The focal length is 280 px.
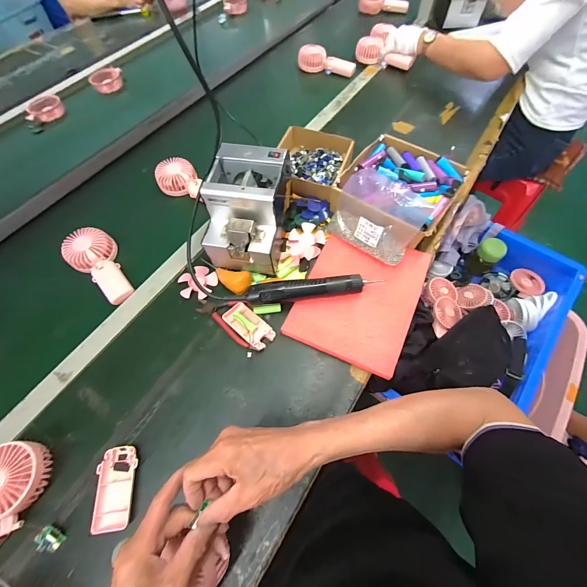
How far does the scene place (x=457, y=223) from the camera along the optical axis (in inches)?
29.55

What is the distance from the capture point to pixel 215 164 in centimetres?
48.8

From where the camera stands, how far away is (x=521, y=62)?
0.672 metres

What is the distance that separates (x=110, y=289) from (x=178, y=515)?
406 mm

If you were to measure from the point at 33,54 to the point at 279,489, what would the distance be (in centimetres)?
144.0

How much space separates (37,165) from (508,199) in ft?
5.028

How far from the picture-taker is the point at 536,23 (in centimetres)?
61.3

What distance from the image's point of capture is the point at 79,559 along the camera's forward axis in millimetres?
368

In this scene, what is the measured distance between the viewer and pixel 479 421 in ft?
0.955

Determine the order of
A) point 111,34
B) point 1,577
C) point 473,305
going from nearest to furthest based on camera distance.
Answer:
point 1,577
point 473,305
point 111,34

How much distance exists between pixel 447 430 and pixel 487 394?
0.064 meters

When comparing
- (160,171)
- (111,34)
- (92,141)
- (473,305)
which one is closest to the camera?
(160,171)

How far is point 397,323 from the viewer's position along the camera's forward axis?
1.542ft

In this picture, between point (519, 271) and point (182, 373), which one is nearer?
point (182, 373)

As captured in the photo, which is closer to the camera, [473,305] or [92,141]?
[473,305]

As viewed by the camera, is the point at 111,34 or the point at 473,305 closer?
the point at 473,305

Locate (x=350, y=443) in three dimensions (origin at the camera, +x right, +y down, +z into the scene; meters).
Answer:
(0.059, 0.154, 0.290)

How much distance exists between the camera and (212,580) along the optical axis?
0.307 m

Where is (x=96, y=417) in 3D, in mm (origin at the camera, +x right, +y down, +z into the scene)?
(-302, 191, 445)

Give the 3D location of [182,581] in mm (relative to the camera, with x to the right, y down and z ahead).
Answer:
(-96, 249, 251)

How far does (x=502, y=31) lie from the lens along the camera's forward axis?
0.651 meters

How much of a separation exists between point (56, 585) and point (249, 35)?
5.250 ft

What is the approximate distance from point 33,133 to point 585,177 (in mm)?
2716
